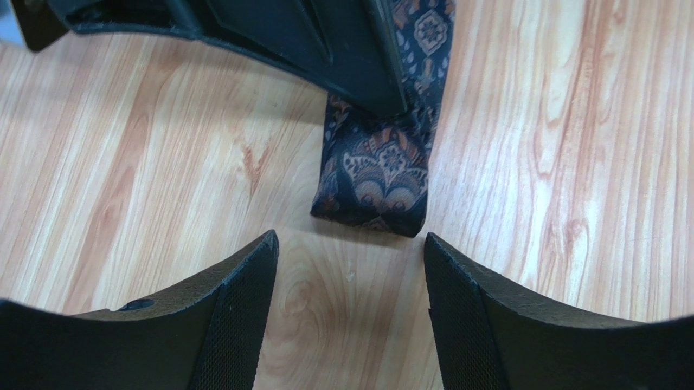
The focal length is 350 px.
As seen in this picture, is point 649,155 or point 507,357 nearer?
point 507,357

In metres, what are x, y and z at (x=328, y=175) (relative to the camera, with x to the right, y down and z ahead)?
(-0.010, -0.009, 0.146)

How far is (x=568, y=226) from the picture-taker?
150 millimetres

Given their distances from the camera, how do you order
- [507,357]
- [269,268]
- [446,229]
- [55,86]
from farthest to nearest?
[55,86] > [446,229] > [269,268] > [507,357]

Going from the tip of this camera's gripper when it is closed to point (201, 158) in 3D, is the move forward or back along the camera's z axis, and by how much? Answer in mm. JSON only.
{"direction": "forward", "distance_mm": 18}

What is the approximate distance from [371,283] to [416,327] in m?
0.026

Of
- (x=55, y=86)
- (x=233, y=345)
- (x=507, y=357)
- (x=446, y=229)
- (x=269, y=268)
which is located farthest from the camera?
(x=55, y=86)

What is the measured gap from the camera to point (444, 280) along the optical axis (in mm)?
116

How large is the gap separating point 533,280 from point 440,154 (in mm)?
67

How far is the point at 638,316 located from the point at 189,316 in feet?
0.553

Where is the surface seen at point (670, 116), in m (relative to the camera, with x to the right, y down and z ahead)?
(0.141, -0.036, 0.154)

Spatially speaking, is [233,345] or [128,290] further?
[128,290]

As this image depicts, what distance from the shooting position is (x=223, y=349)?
8.8 cm

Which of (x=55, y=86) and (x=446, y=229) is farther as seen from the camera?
(x=55, y=86)

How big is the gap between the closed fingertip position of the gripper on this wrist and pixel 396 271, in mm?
24

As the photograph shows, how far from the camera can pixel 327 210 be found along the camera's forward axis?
14.6cm

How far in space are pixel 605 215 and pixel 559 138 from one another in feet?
0.125

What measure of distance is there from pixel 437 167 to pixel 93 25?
13.8 cm

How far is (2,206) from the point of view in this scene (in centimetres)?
17.2

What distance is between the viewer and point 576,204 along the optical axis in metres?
0.151

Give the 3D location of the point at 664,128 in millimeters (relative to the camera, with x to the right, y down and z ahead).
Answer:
(138, -31, 153)

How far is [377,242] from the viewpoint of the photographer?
155 mm

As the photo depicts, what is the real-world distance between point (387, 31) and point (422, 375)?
134 millimetres

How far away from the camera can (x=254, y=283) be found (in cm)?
11.3

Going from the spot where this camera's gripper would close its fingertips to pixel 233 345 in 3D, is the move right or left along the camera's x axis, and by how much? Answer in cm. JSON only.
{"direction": "left", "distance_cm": 3.1}

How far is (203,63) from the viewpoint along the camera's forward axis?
176 mm

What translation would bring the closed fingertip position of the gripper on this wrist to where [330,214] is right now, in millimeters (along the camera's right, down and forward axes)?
(-8, -12, -2)
